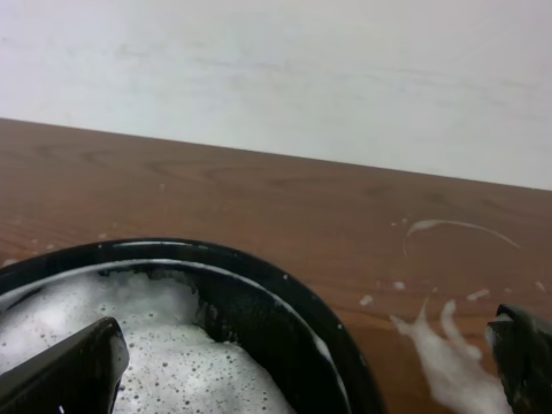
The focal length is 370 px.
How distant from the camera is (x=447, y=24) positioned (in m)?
0.493

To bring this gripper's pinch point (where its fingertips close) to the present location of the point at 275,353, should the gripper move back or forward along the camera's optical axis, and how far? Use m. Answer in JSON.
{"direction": "forward", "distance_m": 0.196}

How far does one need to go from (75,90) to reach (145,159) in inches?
7.95

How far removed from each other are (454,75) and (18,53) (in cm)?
70.8

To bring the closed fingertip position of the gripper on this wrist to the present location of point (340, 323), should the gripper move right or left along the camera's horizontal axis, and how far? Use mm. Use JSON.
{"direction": "right", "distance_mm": 49}

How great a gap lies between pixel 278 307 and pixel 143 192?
0.903ft

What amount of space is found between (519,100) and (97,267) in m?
0.583

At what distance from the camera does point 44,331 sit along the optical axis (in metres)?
0.302

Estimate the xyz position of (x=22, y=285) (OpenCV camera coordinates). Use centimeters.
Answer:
(-22.0, 6.9, 33.5)

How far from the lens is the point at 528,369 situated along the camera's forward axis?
0.078 m

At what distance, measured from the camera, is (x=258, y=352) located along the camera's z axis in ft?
0.956

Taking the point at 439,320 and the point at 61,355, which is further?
the point at 439,320

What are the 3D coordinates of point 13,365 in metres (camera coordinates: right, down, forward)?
(-0.188, 0.114, 0.277)

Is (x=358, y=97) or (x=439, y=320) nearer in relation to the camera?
(x=439, y=320)

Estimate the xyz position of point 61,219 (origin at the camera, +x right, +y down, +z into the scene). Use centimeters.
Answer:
(-24.8, 1.4, 44.5)

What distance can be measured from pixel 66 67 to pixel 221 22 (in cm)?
29.0

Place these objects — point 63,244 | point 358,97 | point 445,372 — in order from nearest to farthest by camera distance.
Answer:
point 445,372 → point 63,244 → point 358,97

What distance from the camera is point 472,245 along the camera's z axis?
1.409 ft

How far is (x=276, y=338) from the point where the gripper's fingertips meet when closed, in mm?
221

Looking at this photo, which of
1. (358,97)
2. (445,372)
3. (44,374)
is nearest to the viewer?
(44,374)

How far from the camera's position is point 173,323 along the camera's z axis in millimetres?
315

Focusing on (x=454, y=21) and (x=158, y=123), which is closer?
(x=454, y=21)

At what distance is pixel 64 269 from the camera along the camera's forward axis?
350 mm

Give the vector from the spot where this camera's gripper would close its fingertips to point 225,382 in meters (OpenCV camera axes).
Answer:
(-0.041, 0.092, 0.176)

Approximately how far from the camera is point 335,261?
39.5 centimetres

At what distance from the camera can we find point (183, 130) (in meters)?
0.653

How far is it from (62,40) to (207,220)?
0.426 m
